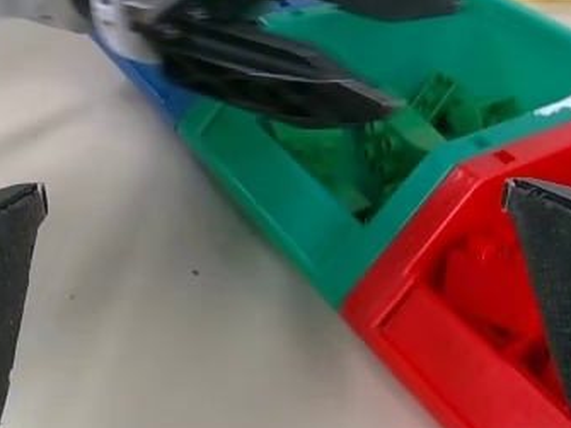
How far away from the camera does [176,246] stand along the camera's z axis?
0.30 m

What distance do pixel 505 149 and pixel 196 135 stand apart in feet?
0.43

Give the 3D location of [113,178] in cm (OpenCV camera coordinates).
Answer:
(-8.6, -1.8, 32.9)

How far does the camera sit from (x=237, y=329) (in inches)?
10.66

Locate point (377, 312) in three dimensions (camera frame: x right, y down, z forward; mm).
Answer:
(31, 33, 235)

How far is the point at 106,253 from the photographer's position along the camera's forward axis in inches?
11.55

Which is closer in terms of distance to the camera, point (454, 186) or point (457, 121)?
point (454, 186)

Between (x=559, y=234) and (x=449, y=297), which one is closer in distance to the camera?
(x=559, y=234)

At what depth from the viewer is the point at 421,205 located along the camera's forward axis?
0.23m

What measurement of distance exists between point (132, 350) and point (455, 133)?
19.3cm

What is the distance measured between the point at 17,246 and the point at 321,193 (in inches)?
7.04

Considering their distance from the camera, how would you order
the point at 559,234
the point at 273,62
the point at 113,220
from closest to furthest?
the point at 559,234 < the point at 273,62 < the point at 113,220

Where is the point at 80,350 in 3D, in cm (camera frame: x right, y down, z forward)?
(-7.8, 5.2, 25.7)

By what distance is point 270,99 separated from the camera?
228mm

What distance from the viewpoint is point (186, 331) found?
26.8cm

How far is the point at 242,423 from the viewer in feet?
0.79

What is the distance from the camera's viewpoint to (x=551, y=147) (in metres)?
0.24

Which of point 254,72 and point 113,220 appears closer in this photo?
point 254,72

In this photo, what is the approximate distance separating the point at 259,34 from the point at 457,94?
177 mm

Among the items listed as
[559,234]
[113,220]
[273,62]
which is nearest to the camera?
[559,234]

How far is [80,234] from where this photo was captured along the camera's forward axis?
0.30 metres

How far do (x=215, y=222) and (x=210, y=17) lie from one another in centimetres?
11.4

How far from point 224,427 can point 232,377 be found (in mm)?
20
